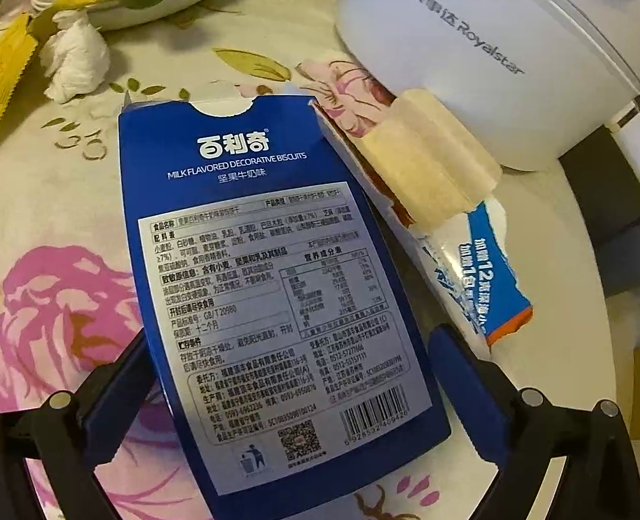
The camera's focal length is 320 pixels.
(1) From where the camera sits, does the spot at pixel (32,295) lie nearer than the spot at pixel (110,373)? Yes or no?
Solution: No.
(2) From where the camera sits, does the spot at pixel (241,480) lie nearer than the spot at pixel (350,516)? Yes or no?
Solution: Yes.
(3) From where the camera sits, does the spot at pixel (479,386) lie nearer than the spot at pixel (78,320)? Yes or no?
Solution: Yes.
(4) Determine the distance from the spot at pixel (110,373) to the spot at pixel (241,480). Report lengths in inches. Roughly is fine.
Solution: Approx. 2 inches.
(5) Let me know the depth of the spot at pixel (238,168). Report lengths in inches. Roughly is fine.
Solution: Approx. 4 inches.
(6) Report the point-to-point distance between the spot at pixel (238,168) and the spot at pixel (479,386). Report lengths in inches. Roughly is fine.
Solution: Approx. 4 inches.
